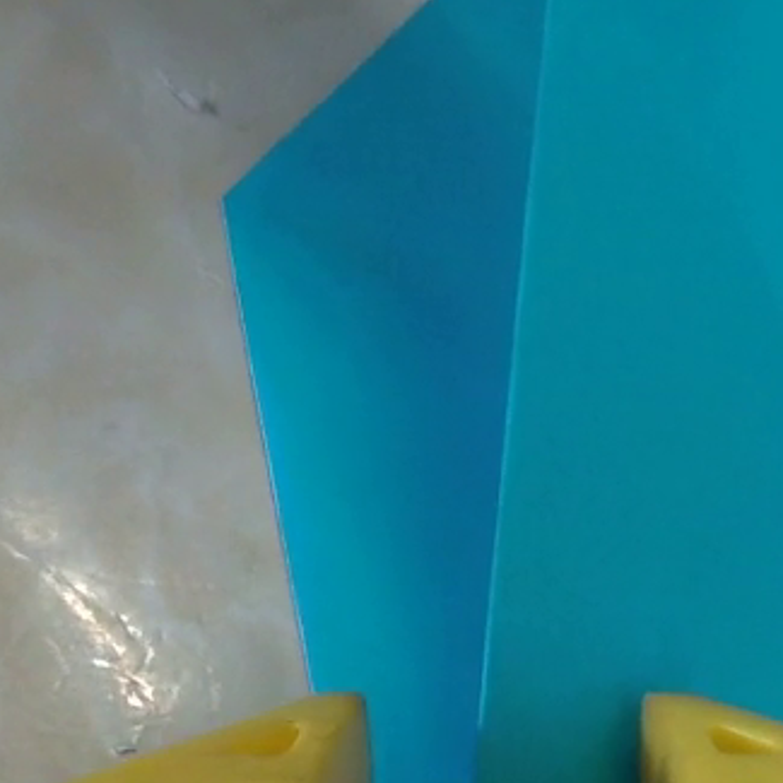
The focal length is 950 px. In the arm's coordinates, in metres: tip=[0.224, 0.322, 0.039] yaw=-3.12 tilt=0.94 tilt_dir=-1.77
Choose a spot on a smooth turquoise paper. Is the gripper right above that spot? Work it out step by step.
Smooth turquoise paper: pixel (723, 552)
Spot straight below the gripper: (504, 742)
Gap right in the image ≈ 0.029 m
Gap up in the image ≈ 0.022 m
Image right, in the arm's axes = (cos(yaw), sin(yaw)) = (cos(-3.12), sin(-3.12)) = (-1.000, -0.022)
Image up, in the arm's axes = (-sin(yaw), cos(yaw)) = (0.022, -1.000)
Move = gap right * image right + gap up * image up = 0.029 * (-1.000, -0.022) + 0.022 * (0.022, -1.000) = (-0.029, -0.023) m
New position = tip + move = (0.224, 0.322) + (-0.029, -0.023) = (0.195, 0.299) m
Distance to move = sqrt((-0.029)^2 + (-0.023)^2) = 0.037 m
Lined up (within 0.02 m)? 0.037 >= 0.02, so no
